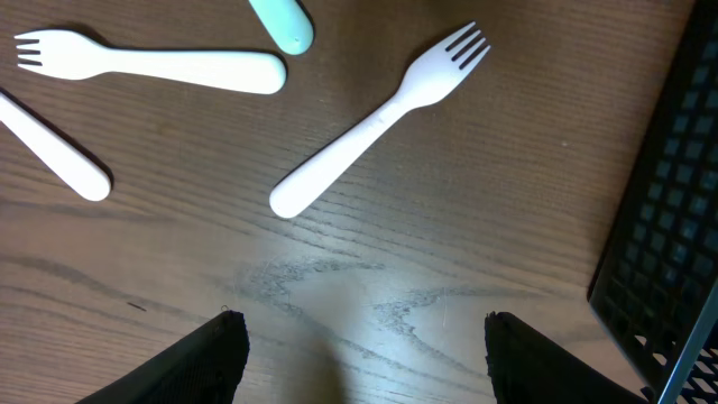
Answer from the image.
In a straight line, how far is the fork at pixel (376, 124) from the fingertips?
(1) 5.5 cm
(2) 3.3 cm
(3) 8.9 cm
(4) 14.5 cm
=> (4)
